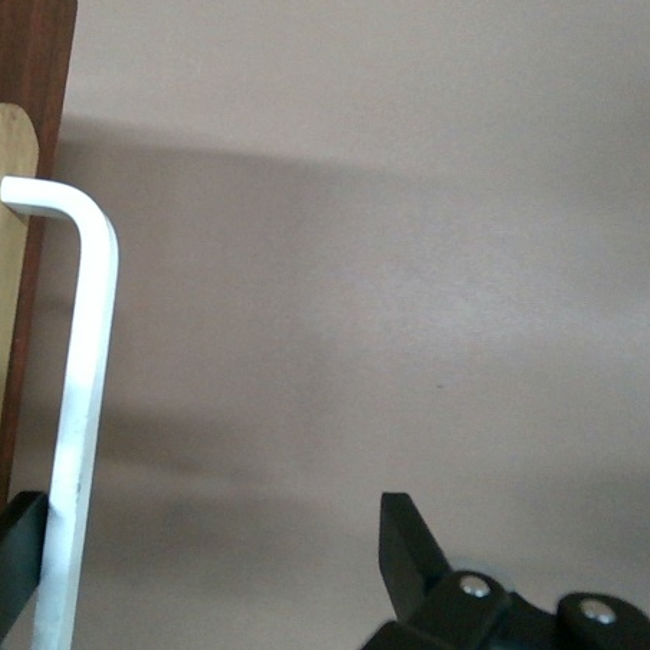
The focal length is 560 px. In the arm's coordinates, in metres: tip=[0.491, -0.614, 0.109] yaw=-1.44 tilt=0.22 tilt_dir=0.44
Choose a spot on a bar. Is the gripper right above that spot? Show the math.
Bar: at (82, 392)
Where the gripper would land: (247, 462)
Offset right in the image ≈ -0.030 m
Offset up in the image ≈ 0.039 m
Image right, in the arm's axes = (cos(yaw), sin(yaw)) = (cos(-1.44), sin(-1.44)) = (0.130, -0.991)
Image up, in the arm's axes = (-sin(yaw), cos(yaw)) = (0.991, 0.130)
Move = offset right × image right + offset up × image up = -0.030 × (0.130, -0.991) + 0.039 × (0.991, 0.130) = (0.035, 0.035) m
Target = tip + move = (0.491, -0.614) + (0.035, 0.035) = (0.526, -0.579) m
Distance to move = √(0.035² + 0.035²) = 0.049 m
Lined up (within 0.02 m)? 0.049 ≥ 0.02, so no
